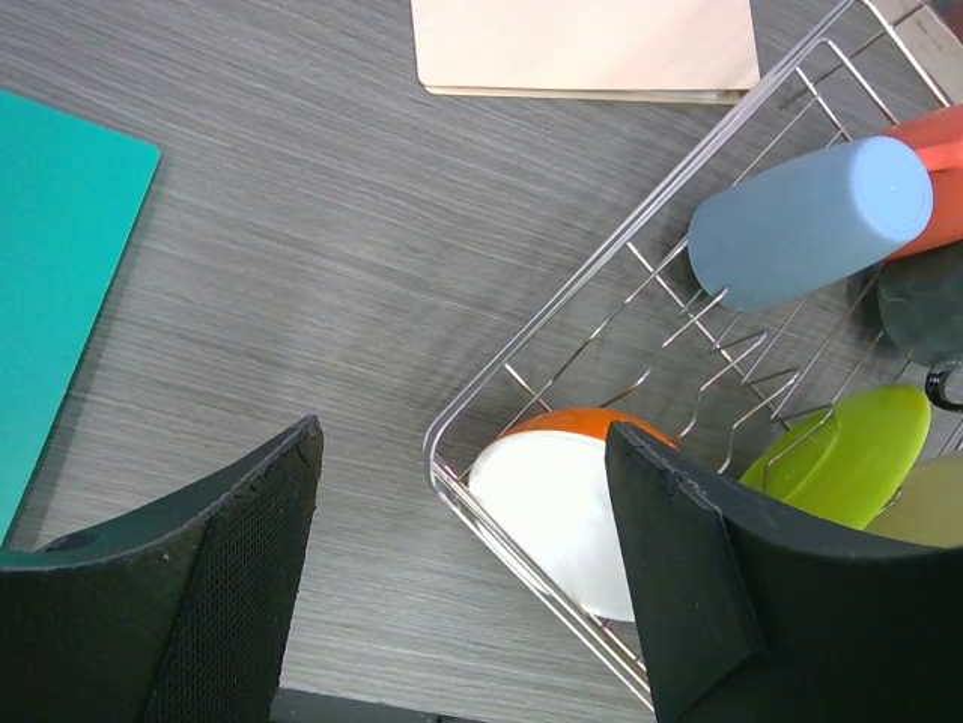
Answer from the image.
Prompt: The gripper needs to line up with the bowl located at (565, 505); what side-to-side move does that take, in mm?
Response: 41 millimetres to the right

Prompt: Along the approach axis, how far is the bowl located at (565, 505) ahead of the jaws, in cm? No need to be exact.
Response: 4 centimetres

